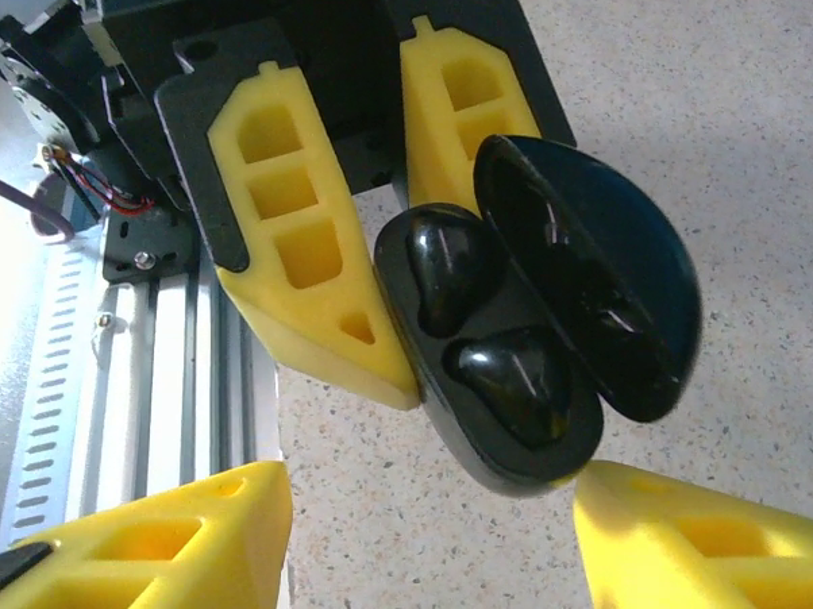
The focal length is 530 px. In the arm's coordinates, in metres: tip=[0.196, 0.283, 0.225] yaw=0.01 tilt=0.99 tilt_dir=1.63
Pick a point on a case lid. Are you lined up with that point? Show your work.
Case lid: pixel (602, 257)
Where the gripper would land, going straight down: (462, 558)
Offset right in the picture: about 0.024 m
Offset up in the picture: about 0.021 m
Picture right, in the arm's axes = (cos(yaw), sin(yaw)) = (cos(0.01), sin(0.01)) = (1.000, 0.010)
Picture up, in the arm's axes = (-sin(yaw), cos(yaw)) = (-0.010, 1.000)
Move = offset right * picture right + offset up * picture up = 0.024 * (1.000, 0.010) + 0.021 * (-0.010, 1.000) = (0.024, 0.021) m
Target = tip + move = (0.196, 0.283) + (0.024, 0.021) = (0.220, 0.304) m
Distance to move = sqrt(0.024^2 + 0.021^2) = 0.032 m
Lined up (within 0.02 m)? 0.032 >= 0.02, so no
